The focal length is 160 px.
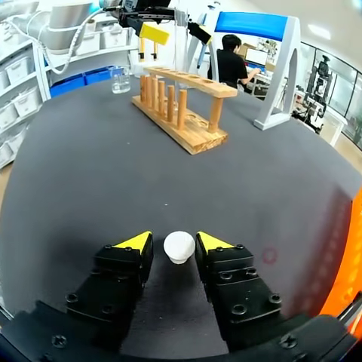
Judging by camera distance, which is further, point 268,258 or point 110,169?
point 110,169

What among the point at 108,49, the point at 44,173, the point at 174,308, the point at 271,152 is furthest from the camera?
the point at 108,49

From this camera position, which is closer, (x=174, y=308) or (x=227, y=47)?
(x=174, y=308)

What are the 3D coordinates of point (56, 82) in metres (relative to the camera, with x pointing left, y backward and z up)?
(1.682, -1.327, 1.335)

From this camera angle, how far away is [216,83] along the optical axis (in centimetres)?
18.1

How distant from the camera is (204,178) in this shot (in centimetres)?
18.2

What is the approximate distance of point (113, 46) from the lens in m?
1.150

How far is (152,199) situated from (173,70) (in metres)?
0.231

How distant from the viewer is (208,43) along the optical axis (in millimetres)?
184

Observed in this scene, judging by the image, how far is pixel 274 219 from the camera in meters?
0.146

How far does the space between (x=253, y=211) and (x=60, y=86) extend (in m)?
1.885

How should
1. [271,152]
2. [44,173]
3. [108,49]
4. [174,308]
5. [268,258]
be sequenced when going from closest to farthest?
[174,308]
[268,258]
[44,173]
[271,152]
[108,49]

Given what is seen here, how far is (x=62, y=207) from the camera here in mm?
141

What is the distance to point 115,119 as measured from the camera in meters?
0.276

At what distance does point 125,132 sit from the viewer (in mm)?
244

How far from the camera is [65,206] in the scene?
5.62 inches

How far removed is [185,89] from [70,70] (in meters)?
2.129

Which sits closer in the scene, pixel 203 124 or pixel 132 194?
pixel 132 194

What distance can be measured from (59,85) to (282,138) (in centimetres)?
188.1

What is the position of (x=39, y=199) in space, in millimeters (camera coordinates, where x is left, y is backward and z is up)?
(180, -143, -26)

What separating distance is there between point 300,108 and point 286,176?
3445 millimetres

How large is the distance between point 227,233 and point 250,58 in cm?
249.6

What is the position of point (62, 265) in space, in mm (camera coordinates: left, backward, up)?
(107, -100, -79)
